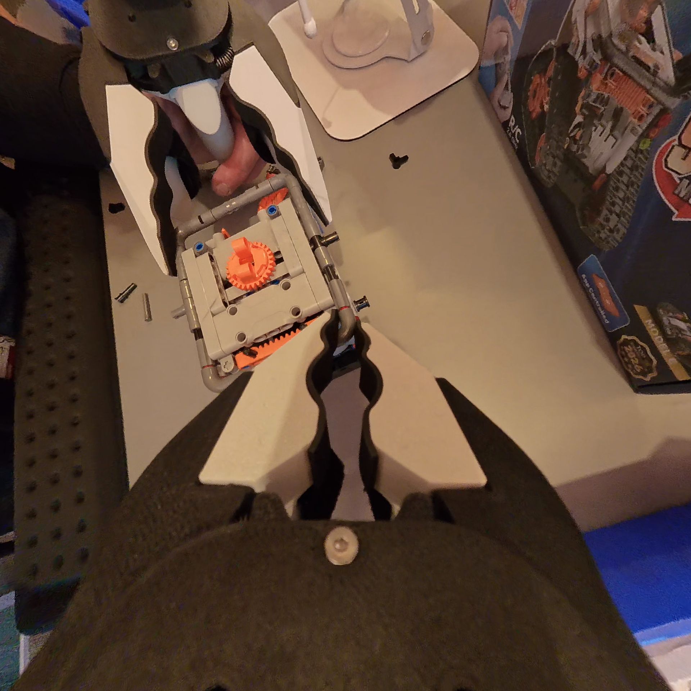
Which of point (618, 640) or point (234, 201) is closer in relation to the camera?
point (618, 640)

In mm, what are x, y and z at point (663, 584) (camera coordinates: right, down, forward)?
(130, 98, 119)

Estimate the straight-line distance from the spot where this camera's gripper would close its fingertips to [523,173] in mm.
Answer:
228

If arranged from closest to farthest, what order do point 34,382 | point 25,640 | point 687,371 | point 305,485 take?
point 305,485 < point 687,371 < point 34,382 < point 25,640

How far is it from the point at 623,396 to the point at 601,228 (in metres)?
0.115

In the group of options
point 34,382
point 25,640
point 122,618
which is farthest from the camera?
point 25,640

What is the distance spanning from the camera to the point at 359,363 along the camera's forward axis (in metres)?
0.168

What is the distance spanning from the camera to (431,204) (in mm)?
263

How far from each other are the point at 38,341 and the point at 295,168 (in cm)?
31.6

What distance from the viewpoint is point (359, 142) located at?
0.963 ft

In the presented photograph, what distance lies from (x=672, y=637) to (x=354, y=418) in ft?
0.573

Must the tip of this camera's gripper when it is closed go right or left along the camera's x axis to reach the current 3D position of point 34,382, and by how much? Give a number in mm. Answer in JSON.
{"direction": "left", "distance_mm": 297}

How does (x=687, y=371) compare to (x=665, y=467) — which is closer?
(x=687, y=371)

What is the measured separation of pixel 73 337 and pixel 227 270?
0.786 ft

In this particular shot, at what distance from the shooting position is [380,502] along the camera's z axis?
0.706ft

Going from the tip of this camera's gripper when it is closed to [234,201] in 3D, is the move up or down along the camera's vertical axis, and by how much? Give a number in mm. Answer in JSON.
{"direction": "up", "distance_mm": 70}

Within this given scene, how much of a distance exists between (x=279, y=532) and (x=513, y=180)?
12.25 inches

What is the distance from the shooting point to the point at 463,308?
236 mm

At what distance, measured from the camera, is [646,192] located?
150 millimetres

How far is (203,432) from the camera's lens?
7.4cm

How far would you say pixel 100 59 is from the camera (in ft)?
0.514

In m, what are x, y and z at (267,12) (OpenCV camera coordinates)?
(-0.098, -0.418, 0.364)

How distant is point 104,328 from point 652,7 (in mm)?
429

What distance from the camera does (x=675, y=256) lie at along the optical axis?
0.145 metres

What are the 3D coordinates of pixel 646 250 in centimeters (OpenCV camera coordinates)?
(16.6, -5.2, 16.0)

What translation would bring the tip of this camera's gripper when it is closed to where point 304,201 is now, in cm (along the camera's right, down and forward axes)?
(-2.3, -6.5, 0.8)
